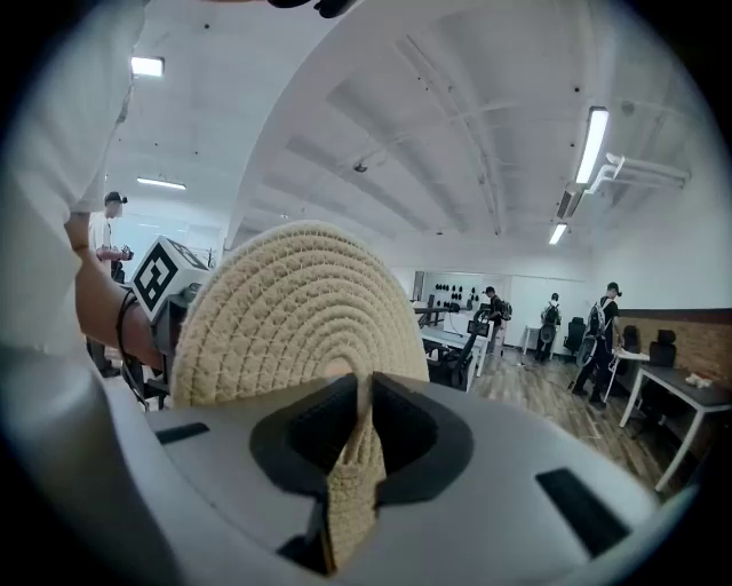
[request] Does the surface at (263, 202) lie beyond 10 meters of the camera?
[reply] no
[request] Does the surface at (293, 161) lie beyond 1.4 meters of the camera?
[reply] yes
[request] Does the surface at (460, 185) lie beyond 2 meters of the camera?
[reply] yes
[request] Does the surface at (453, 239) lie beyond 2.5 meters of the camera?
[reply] yes
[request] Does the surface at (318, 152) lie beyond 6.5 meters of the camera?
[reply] no
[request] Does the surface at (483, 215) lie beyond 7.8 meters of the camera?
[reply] no
